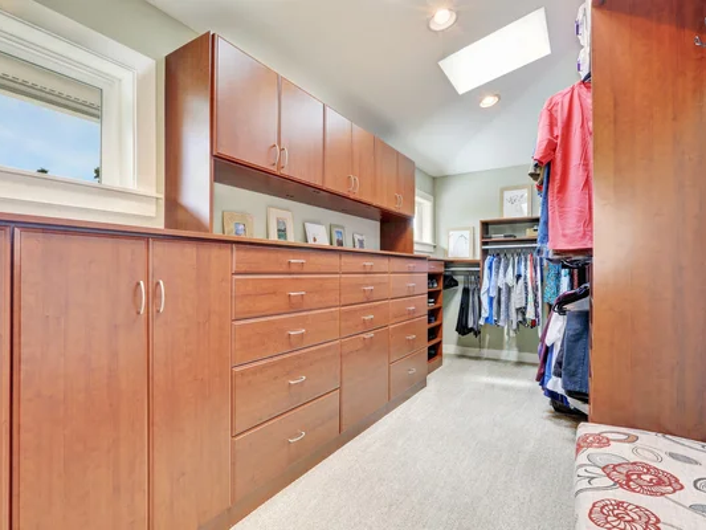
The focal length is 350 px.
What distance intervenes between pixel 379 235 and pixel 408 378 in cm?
140

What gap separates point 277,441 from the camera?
1664 millimetres

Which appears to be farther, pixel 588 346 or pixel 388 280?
pixel 388 280

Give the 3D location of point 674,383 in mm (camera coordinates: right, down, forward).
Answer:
(1131, 416, 1217)

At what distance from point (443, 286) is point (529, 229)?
1168 mm

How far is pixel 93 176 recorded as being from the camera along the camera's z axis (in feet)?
5.09

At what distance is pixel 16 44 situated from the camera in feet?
4.44

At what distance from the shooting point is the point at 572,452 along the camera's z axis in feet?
6.69

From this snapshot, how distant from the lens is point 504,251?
13.8 feet

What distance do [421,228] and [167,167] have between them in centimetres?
332

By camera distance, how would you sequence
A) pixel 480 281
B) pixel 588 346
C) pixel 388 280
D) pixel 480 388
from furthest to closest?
pixel 480 281 → pixel 480 388 → pixel 388 280 → pixel 588 346

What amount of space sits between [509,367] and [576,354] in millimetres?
2072

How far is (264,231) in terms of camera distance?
231cm

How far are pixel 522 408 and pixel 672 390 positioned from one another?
5.48 ft

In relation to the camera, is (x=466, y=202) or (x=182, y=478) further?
(x=466, y=202)

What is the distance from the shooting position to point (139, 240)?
46.1 inches

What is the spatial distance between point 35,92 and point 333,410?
2.02 meters

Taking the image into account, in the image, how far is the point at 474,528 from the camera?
1444mm

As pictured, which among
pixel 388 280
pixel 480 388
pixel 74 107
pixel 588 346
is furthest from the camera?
pixel 480 388

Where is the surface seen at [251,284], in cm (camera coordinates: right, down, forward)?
(-45, 8, 155)

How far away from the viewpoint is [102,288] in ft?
3.58

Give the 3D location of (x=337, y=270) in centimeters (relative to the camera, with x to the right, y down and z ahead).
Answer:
(-9, 3, 208)
